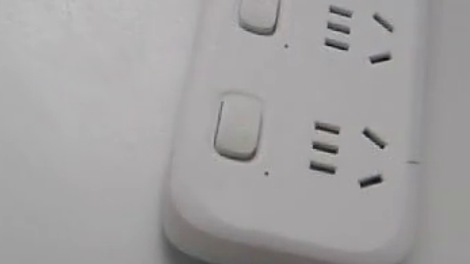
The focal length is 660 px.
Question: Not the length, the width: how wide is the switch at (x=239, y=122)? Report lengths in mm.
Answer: 11 millimeters

